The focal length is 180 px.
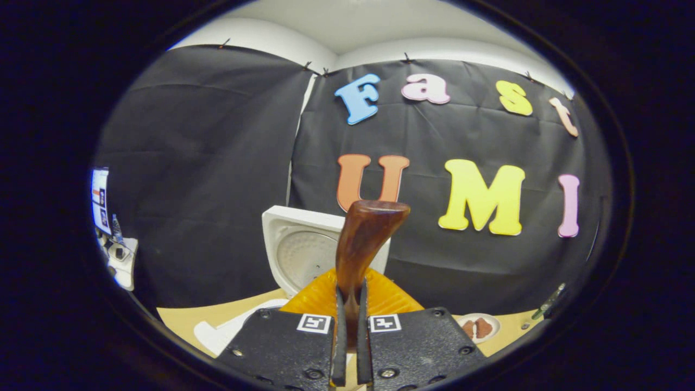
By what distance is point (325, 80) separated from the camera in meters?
0.810

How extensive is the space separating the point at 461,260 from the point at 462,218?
17.9 centimetres

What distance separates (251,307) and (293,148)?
83.8cm

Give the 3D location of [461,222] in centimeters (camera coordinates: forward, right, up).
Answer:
(53.7, 41.2, -10.0)

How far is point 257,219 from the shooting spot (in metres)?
0.761

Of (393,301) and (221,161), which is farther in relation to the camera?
(221,161)

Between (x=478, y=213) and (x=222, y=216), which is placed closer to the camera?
(x=478, y=213)

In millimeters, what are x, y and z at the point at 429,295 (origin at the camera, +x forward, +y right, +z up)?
(542, 324, -438)

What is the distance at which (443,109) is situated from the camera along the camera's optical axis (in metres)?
0.566

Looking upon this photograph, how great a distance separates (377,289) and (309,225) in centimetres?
17.8

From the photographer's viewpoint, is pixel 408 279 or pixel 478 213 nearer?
pixel 478 213

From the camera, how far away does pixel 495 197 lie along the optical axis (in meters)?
0.477

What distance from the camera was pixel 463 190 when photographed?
1.781ft

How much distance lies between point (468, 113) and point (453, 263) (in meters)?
0.685

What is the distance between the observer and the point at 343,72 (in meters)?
0.759

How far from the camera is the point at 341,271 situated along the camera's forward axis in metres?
0.094

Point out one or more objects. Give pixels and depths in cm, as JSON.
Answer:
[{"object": "wooden spoon", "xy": [361, 239], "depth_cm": 8.2}]

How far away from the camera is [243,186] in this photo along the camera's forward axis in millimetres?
713
